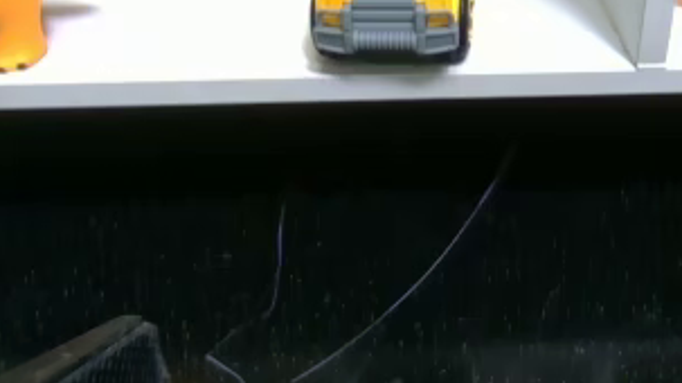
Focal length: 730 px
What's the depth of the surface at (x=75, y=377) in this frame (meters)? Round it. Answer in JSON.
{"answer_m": 0.09}

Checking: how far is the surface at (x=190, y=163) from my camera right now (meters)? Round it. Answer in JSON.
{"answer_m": 0.43}

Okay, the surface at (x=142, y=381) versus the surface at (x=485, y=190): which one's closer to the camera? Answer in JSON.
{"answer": "surface at (x=142, y=381)"}

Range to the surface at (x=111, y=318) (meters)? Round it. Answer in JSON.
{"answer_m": 0.34}

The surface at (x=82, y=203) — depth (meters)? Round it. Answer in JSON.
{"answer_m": 0.41}

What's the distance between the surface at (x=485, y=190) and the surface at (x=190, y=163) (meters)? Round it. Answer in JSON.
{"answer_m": 0.17}

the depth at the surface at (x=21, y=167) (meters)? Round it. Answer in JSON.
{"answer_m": 0.44}

